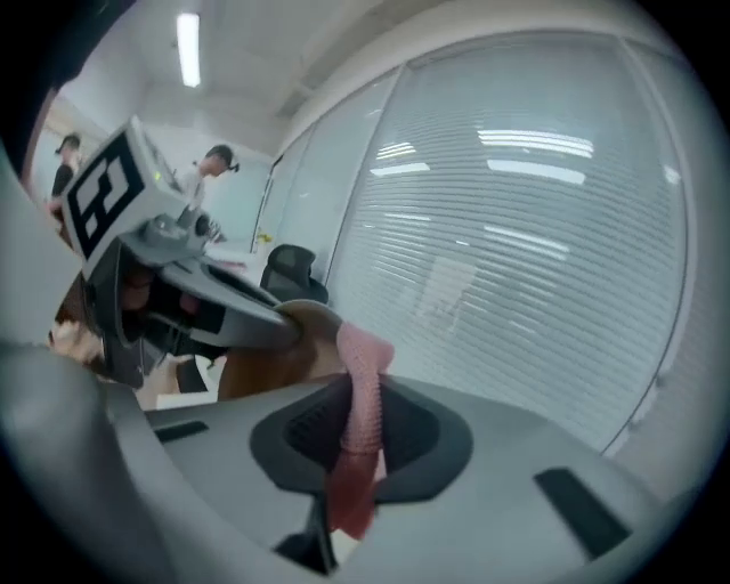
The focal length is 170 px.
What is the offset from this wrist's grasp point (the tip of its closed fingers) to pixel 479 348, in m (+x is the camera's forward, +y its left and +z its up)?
(0.240, -0.276, -0.088)

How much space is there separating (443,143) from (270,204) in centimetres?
229.2

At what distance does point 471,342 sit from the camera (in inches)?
14.24

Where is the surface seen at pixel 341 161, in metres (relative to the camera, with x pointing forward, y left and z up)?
(0.811, 0.125, 0.691)

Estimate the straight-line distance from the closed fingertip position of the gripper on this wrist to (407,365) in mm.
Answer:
433

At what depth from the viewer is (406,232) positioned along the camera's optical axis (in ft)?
1.687

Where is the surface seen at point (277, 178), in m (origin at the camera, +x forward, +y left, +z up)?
(2.034, 1.222, 1.544)

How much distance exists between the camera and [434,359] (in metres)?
0.424

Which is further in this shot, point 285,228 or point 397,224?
point 285,228

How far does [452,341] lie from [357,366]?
1.256ft

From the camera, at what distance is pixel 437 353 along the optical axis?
42.0cm

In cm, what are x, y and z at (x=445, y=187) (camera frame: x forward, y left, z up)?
(42.4, -23.1, 28.7)

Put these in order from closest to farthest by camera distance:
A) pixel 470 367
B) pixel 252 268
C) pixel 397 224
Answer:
pixel 470 367 → pixel 397 224 → pixel 252 268

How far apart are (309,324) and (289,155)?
257.1 cm

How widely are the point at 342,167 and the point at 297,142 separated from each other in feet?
5.262

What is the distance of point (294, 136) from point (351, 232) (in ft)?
7.391

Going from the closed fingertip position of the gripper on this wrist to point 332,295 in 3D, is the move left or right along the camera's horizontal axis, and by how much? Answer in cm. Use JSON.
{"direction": "left", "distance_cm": 13.9}

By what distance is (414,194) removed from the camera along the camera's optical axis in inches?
19.52

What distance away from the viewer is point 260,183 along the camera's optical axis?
252.4 centimetres

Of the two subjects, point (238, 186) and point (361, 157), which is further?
point (238, 186)

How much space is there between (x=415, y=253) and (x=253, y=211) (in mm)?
3323

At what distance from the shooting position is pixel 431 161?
453 millimetres

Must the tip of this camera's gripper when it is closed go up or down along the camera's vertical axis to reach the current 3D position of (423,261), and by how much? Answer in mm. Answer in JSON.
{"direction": "up", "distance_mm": 127}

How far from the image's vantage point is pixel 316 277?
85.5cm

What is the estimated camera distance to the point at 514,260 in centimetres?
30.4

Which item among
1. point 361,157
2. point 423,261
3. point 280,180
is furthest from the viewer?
point 280,180

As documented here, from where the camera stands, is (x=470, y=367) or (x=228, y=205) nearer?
(x=470, y=367)
